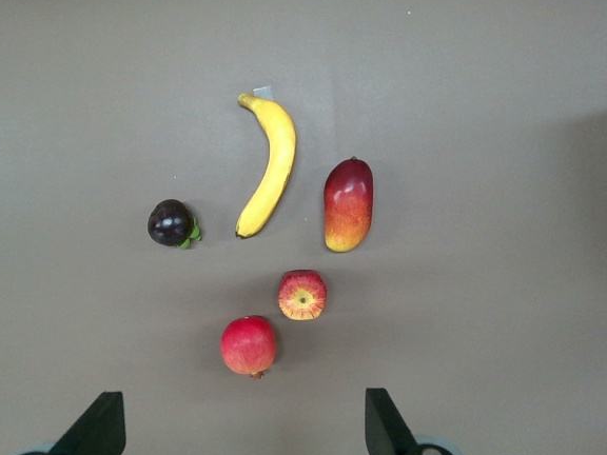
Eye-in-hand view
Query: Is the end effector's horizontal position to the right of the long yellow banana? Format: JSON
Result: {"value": false}
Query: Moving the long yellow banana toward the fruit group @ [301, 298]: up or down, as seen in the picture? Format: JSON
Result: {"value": "down"}
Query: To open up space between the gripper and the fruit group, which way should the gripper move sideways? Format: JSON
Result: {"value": "left"}
